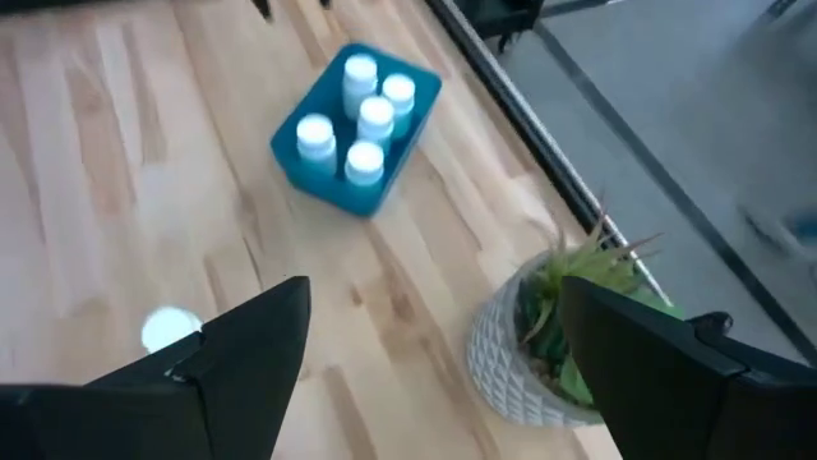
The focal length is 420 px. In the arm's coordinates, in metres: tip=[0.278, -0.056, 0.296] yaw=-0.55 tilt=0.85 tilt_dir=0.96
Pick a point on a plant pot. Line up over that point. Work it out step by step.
Plant pot: at (517, 395)
Going straight down, the gripper lands at: (393, 403)
Gap right in the picture ~ 0.089 m
Gap up in the picture ~ -0.001 m
Picture right, in the arm's axes = (cos(yaw), sin(yaw)) = (cos(-0.55), sin(-0.55)) = (0.853, -0.523)
Picture up, in the arm's axes = (-sin(yaw), cos(yaw)) = (0.523, 0.853)
Move = gap right * picture right + gap up * picture up = 0.089 * (0.853, -0.523) + (-0.001) * (0.523, 0.853) = (0.075, -0.047) m
Goal = tip + move = (0.278, -0.056) + (0.075, -0.047) = (0.353, -0.103) m
Length of the move = sqrt(0.075**2 + (-0.047)**2) = 0.089 m
Lined up to begin with (within 0.02 m)? 0.089 >= 0.02, so no
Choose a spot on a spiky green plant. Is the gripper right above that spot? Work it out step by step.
Spiky green plant: at (594, 262)
Going straight down, the gripper lands at: (393, 403)
Gap right in the picture ~ 0.128 m
Gap up in the picture ~ 0.076 m
Picture right, in the arm's axes = (cos(yaw), sin(yaw)) = (cos(-0.55), sin(-0.55)) = (0.853, -0.523)
Picture up, in the arm's axes = (-sin(yaw), cos(yaw)) = (0.523, 0.853)
Move = gap right * picture right + gap up * picture up = 0.128 * (0.853, -0.523) + 0.076 * (0.523, 0.853) = (0.149, -0.002) m
Goal = tip + move = (0.278, -0.056) + (0.149, -0.002) = (0.427, -0.058) m
Length of the move = sqrt(0.149**2 + (-0.002)**2) = 0.149 m
Lined up (within 0.02 m)? 0.149 >= 0.02, so no
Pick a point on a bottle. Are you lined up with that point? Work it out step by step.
Bottle: at (361, 65)
Going straight down, the gripper lands at: (393, 403)
Gap right in the picture ~ -0.045 m
Gap up in the picture ~ 0.344 m
Picture right, in the arm's axes = (cos(yaw), sin(yaw)) = (cos(-0.55), sin(-0.55)) = (0.853, -0.523)
Picture up, in the arm's axes = (-sin(yaw), cos(yaw)) = (0.523, 0.853)
Move = gap right * picture right + gap up * picture up = -0.045 * (0.853, -0.523) + 0.344 * (0.523, 0.853) = (0.142, 0.317) m
Goal = tip + move = (0.278, -0.056) + (0.142, 0.317) = (0.420, 0.261) m
Length of the move = sqrt(0.142**2 + 0.317**2) = 0.347 m
Lined up (within 0.02 m)? 0.347 >= 0.02, so no
